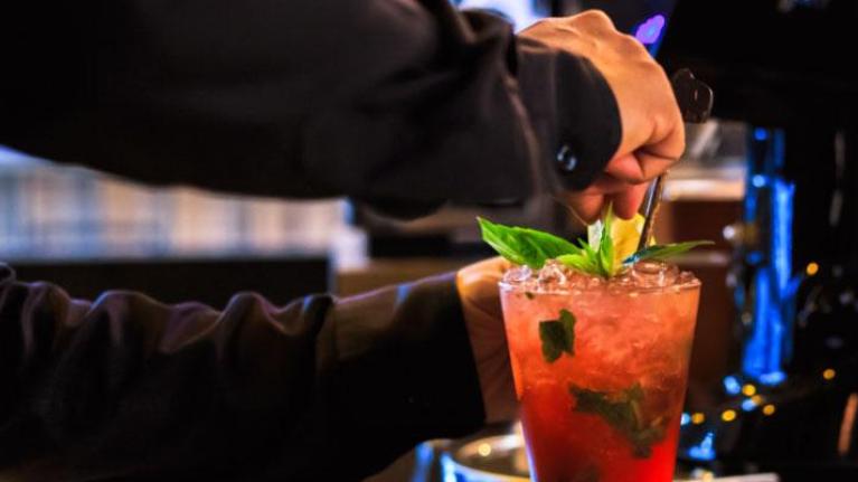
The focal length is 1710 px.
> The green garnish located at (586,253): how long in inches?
I make the green garnish located at (586,253) about 4.1 inches.
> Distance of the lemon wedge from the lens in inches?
Somewhere near 31.9 inches.
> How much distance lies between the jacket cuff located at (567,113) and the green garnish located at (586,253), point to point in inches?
The distance is about 3.4 inches.
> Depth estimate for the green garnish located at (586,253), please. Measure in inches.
Somewhere near 30.8 inches.
